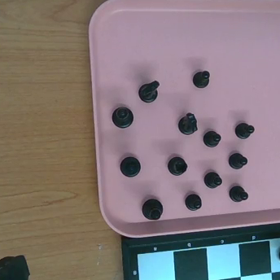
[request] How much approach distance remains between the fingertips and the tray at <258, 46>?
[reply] Looks like 0.269 m.
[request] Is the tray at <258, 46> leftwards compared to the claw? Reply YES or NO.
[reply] NO
